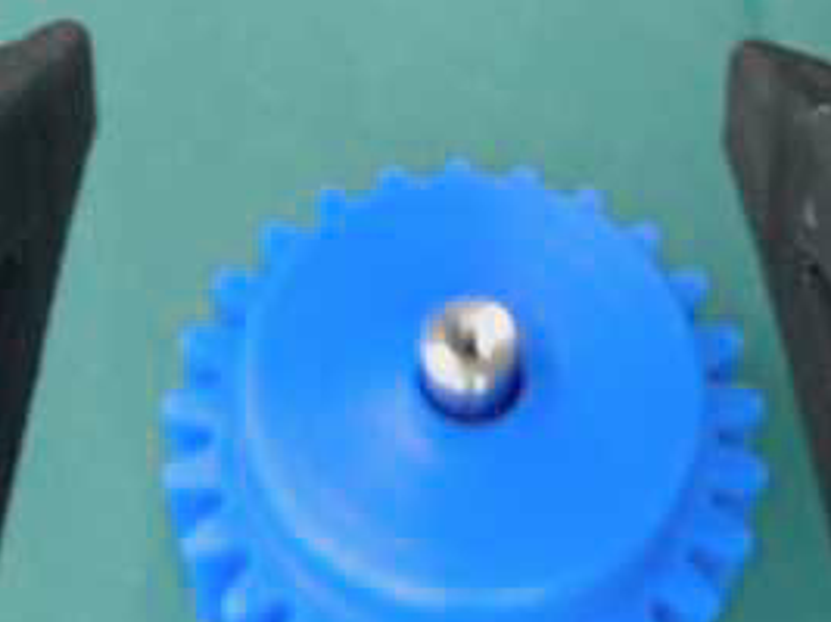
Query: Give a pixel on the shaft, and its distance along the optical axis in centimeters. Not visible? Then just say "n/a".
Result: (474,340), 25 cm
